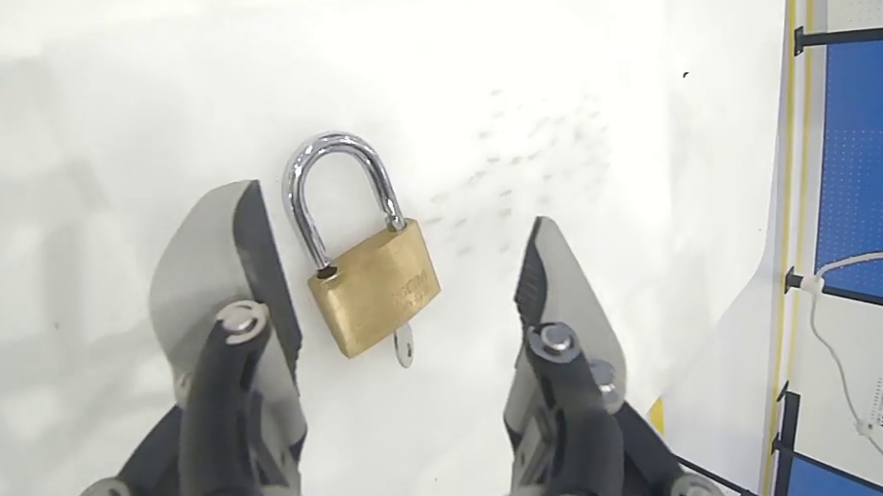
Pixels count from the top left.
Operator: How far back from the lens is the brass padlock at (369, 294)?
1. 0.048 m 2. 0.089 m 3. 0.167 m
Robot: 3
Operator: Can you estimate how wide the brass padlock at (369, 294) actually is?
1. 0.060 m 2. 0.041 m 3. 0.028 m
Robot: 2
